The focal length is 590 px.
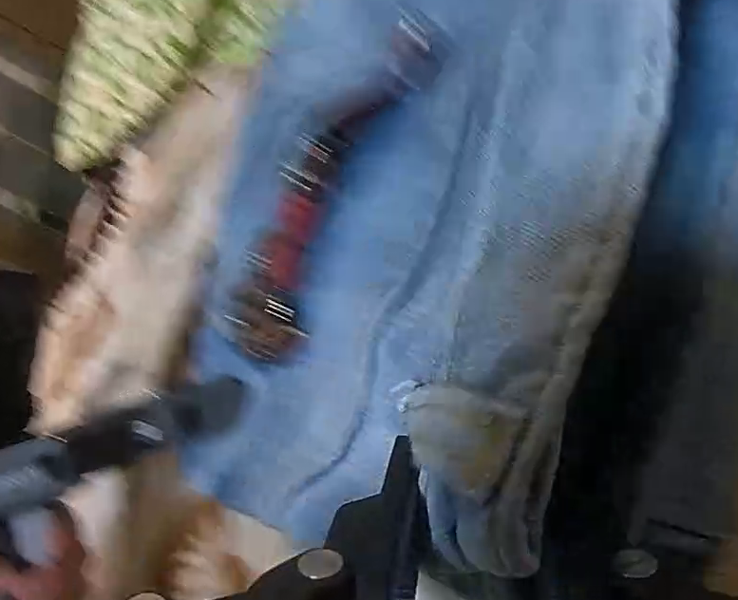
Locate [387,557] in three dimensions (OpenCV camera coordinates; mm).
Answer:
(2, 39, 83)

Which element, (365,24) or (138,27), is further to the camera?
(138,27)

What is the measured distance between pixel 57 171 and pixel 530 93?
1.222 metres

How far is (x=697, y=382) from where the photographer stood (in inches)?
4.30

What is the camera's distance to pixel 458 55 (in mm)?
155

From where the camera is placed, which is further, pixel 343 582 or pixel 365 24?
pixel 365 24

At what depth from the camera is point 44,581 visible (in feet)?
0.675

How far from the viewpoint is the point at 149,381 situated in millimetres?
389

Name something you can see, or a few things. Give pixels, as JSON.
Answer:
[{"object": "jeans", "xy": [460, 197]}]

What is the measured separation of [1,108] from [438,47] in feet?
3.939

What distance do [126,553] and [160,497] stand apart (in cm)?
7.1

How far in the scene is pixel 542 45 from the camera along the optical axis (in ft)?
0.403

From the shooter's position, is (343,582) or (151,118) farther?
(151,118)

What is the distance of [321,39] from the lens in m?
0.213

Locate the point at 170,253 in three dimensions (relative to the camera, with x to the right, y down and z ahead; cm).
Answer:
(-16.2, -3.7, 45.6)

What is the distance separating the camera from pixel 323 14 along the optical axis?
220mm

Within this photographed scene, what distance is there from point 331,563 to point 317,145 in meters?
0.139

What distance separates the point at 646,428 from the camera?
0.356ft
